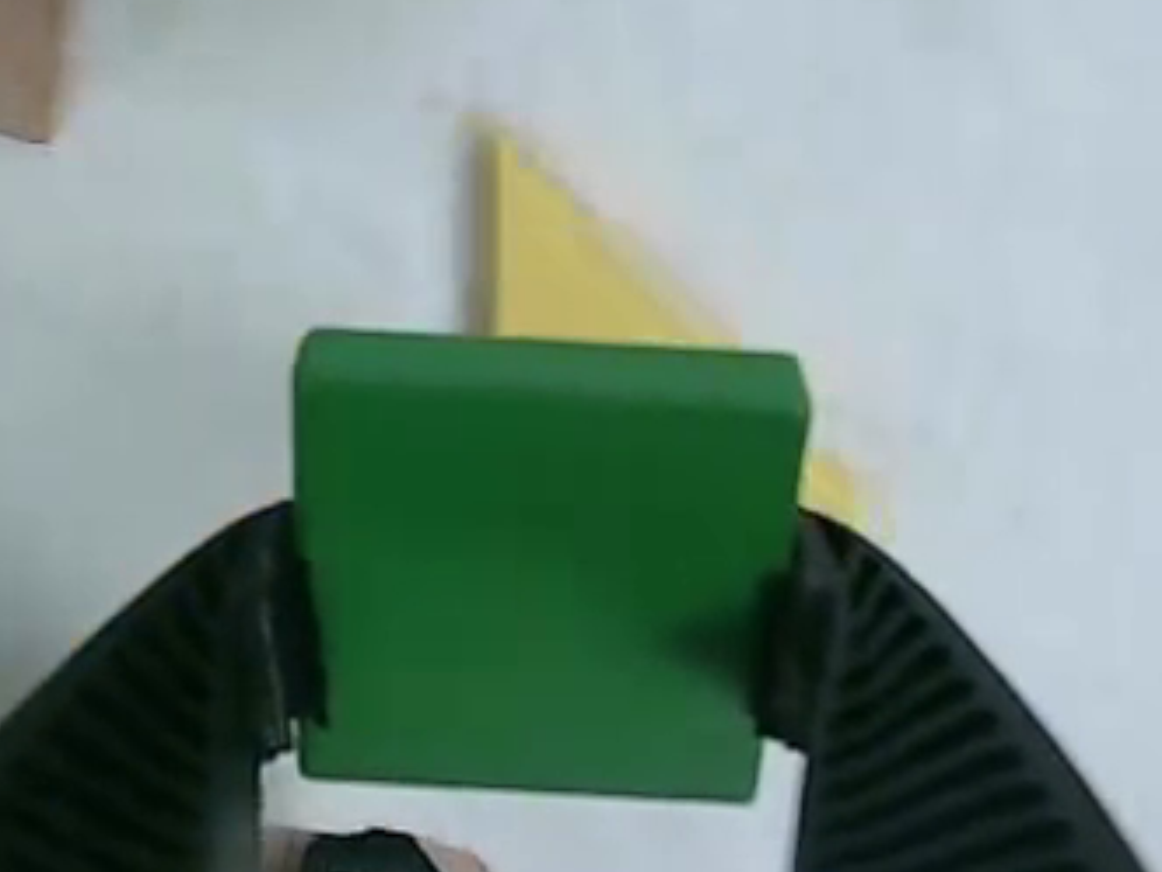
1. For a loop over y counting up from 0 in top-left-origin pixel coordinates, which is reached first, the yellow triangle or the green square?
the yellow triangle
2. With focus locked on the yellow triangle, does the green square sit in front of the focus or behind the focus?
in front of the focus
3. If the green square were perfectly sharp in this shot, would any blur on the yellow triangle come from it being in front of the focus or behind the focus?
behind the focus
